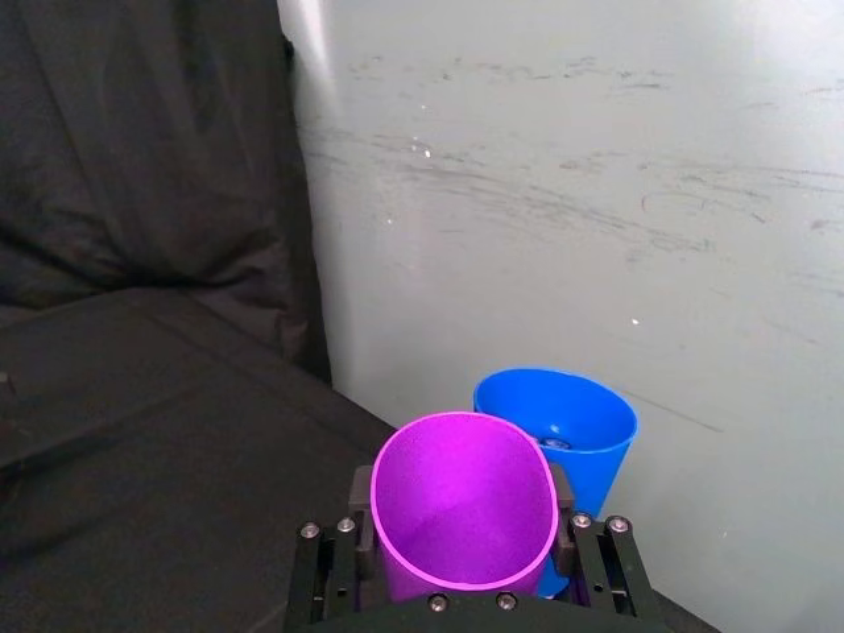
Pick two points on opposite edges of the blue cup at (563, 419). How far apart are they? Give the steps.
Real span ≈ 7.6 cm
Opposite edges: (511, 368), (616, 470)
Apparent span = √((616 − 511)² + (470 − 368)²) = 146 px
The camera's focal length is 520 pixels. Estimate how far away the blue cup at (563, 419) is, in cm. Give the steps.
Distance from the camera = focal length × real span ÷ apparent span = 520 × 7.6 ÷ 146 = 27.1 cm
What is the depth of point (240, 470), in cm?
42.6
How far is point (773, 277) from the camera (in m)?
0.452
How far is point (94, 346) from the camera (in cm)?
60.6
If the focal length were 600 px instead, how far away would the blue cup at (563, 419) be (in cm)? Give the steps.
Distance from the camera = focal length × real span ÷ apparent span = 600 × 7.6 ÷ 146 = 31.2 cm
